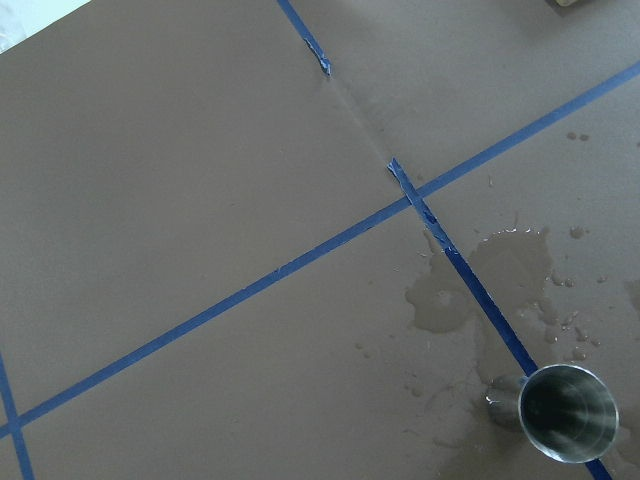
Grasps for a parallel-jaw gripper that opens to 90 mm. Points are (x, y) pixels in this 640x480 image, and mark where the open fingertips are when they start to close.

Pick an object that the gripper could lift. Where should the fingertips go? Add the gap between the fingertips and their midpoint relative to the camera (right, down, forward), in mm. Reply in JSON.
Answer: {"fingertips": [[546, 474], [558, 346]], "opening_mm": 70, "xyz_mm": [130, 93, 260]}

